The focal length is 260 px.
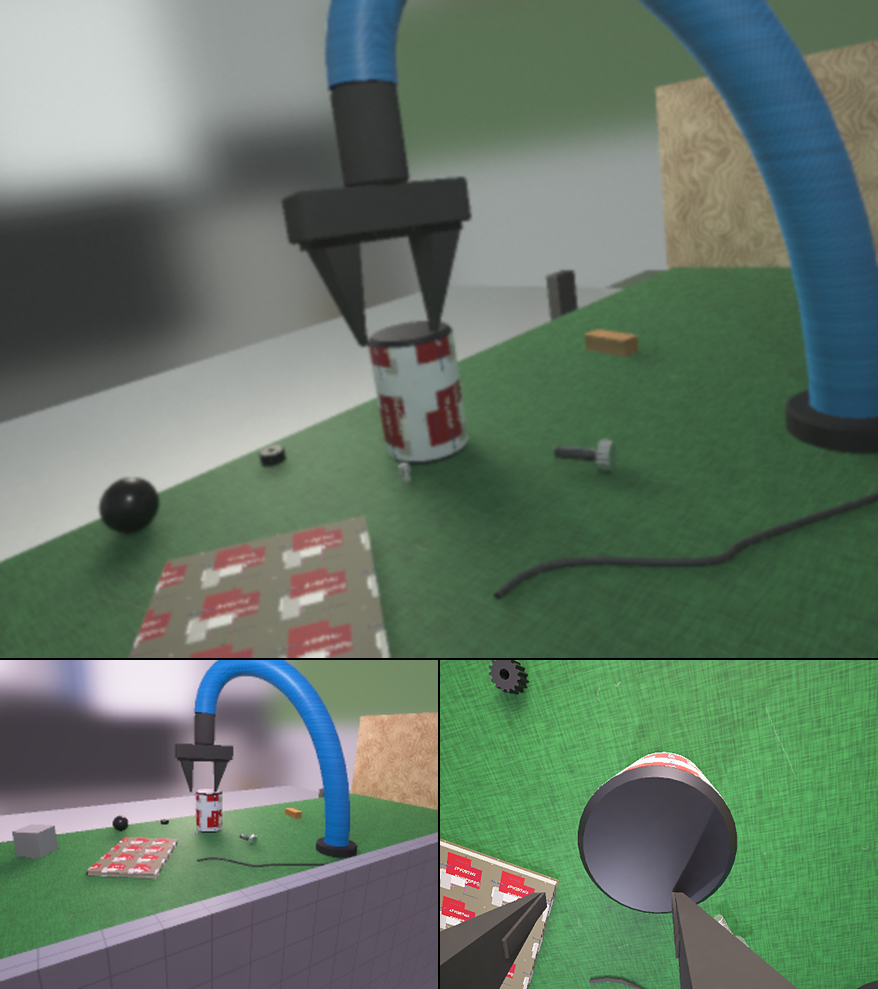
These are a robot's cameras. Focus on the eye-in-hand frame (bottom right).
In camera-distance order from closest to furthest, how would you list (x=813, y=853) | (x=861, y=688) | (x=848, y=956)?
(x=861, y=688) → (x=813, y=853) → (x=848, y=956)

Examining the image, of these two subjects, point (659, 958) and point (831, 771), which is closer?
point (831, 771)

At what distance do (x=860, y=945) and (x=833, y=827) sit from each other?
0.136 meters

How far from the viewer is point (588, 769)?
0.703 ft

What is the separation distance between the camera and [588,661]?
0.189m

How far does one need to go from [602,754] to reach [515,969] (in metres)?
0.252

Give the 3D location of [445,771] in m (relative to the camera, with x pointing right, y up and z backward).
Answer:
(-0.185, 0.046, -0.221)

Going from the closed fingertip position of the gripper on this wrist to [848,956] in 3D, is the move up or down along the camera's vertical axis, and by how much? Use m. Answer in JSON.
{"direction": "down", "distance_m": 0.100}

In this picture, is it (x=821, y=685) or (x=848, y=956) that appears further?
(x=848, y=956)

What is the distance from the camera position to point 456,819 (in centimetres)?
23.5

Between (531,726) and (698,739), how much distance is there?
0.134m

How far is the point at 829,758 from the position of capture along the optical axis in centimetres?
20.2

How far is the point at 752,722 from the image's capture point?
7.73 inches

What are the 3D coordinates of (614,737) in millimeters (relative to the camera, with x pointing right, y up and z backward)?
(-35, 70, -205)

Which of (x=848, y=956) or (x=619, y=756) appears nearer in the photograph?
(x=619, y=756)

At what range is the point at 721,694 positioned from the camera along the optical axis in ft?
0.627

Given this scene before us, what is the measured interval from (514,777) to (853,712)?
0.275 m

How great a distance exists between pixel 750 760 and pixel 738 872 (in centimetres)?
10.2

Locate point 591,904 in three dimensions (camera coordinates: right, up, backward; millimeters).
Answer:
(-69, -81, -258)

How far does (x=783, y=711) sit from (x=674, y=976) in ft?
0.920

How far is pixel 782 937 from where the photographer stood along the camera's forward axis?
0.851 feet

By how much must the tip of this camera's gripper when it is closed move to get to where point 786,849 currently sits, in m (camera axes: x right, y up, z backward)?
(0.138, 0.013, -0.107)

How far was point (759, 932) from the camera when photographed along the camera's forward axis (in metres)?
0.259

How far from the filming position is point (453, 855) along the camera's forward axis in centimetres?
23.6

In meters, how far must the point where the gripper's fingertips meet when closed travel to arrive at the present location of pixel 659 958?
0.191

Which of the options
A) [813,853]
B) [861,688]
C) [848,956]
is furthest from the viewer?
[848,956]
